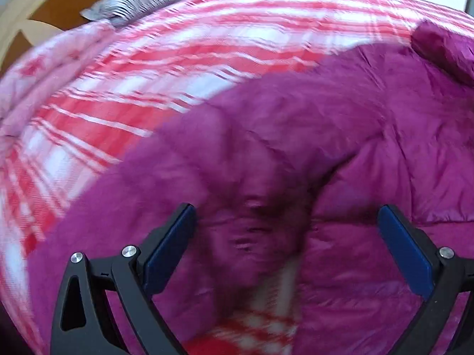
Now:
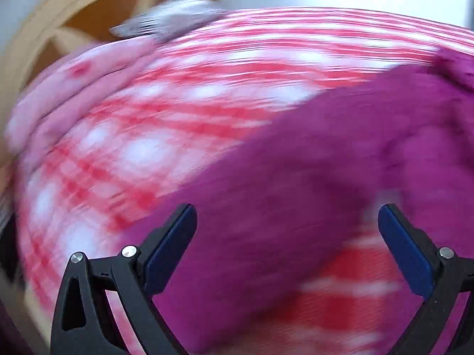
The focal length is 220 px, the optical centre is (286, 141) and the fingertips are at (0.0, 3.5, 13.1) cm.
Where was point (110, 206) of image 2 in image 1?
[30, 223]
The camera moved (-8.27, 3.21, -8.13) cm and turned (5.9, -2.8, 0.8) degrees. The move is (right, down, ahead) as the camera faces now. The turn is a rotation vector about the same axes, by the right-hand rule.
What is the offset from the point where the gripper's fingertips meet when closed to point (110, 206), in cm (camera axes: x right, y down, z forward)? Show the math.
Same point in image 1: (30, 223)
Lens distortion: too large to triangulate
Estimated depth ≈ 18.0 cm
Right of the camera ≈ -19.6 cm
Down from the camera ≈ 7.3 cm
Offset = (right, down, depth) − fingertips = (-19.6, 7.3, 18.0) − (0.0, 3.5, 13.1) = (-19.6, 3.8, 4.9) cm
Would the fingertips close on that exact spot? no
